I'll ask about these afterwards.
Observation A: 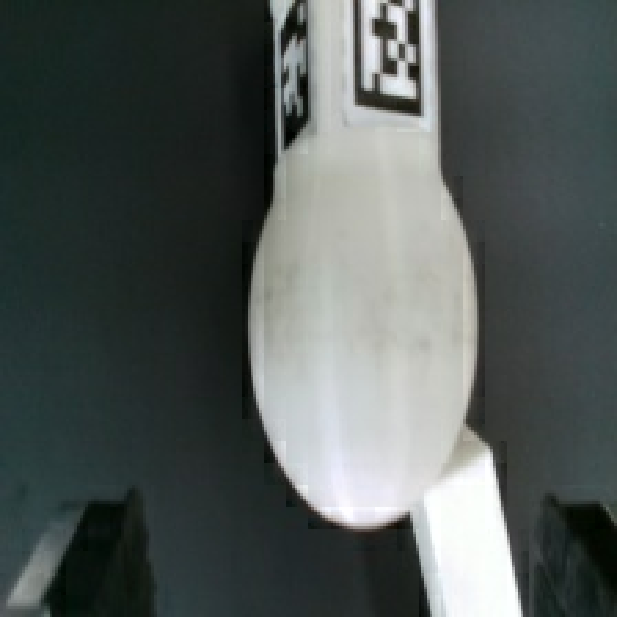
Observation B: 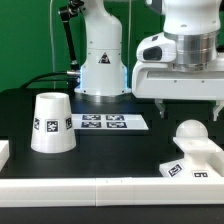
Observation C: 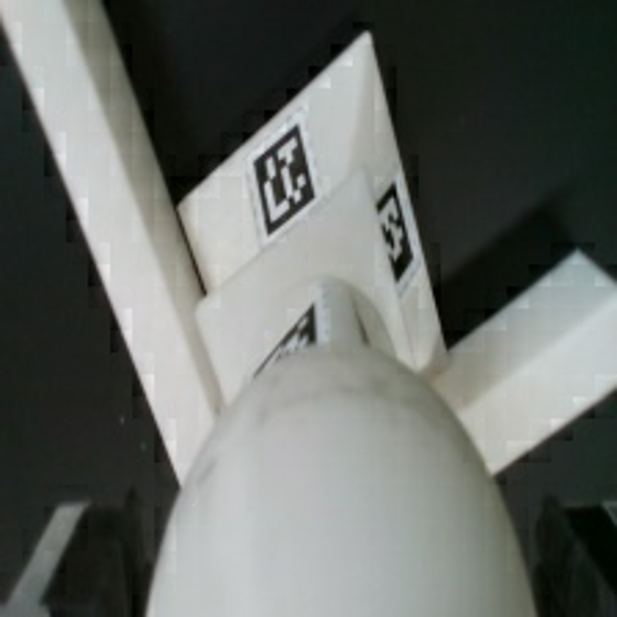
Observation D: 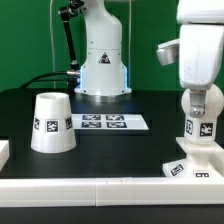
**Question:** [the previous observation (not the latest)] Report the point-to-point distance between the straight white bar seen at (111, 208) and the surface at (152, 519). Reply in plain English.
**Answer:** Between the straight white bar seen at (111, 208) and the surface at (152, 519), the distance is 3.9 inches.

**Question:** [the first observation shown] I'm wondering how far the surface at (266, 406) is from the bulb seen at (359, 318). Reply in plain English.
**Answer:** The segment joining the bulb seen at (359, 318) and the surface at (266, 406) has a length of 1.1 inches.

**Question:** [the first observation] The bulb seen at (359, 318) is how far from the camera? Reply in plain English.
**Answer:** The bulb seen at (359, 318) lies at roughly 3.6 inches from the camera.

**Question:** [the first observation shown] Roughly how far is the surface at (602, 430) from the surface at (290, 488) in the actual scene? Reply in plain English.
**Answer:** The straight-line distance between the surface at (602, 430) and the surface at (290, 488) is 4.4 inches.

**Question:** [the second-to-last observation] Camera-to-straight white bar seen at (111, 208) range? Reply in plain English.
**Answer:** The range from the camera to the straight white bar seen at (111, 208) is 6.1 inches.

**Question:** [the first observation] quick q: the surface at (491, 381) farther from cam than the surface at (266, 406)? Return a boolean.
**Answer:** True

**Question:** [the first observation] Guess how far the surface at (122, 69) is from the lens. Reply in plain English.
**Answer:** The depth of the surface at (122, 69) is 5.6 inches.

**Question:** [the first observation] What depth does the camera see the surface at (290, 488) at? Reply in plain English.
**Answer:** The range from the camera to the surface at (290, 488) is 5.9 inches.

